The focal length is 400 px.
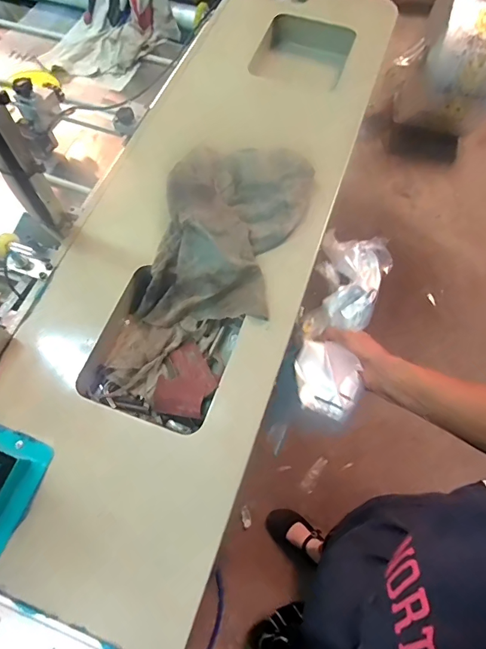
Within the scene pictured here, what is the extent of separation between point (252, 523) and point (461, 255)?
1.29 m

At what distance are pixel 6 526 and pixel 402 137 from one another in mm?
2150

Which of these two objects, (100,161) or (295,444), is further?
(295,444)

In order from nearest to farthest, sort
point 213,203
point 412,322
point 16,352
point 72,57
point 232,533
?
point 16,352
point 213,203
point 72,57
point 232,533
point 412,322

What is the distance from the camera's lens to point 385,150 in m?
2.02

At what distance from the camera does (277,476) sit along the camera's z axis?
136.6 cm

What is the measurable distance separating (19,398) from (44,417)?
43 millimetres

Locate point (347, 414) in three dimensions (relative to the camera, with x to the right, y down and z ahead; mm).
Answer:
(130, 113, 507)

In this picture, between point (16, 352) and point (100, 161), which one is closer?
point (16, 352)

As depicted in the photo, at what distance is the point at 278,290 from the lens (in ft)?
1.81

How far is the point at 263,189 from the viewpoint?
1.833ft

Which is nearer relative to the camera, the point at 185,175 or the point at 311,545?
the point at 185,175

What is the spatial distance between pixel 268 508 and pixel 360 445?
14.50 inches

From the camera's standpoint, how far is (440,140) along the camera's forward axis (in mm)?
1843

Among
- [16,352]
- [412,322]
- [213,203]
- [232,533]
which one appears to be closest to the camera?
[16,352]

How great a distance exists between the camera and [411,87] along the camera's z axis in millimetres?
1734

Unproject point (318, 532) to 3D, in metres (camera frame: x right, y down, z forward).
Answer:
(0.236, 0.646, 1.261)

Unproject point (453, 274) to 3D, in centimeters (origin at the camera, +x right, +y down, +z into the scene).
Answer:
(83.5, -19.6, 159.9)

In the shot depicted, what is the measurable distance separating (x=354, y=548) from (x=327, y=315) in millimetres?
295

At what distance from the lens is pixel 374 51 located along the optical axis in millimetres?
703

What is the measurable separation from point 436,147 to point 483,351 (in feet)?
3.32

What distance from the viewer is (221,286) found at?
1.715 ft

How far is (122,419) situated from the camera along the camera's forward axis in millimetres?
456
